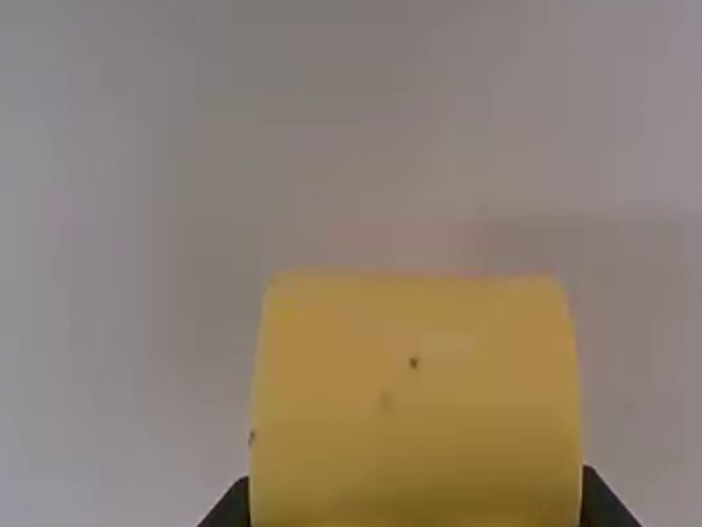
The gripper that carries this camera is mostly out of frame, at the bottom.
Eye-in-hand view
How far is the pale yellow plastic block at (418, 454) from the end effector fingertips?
Approximately 0.022m

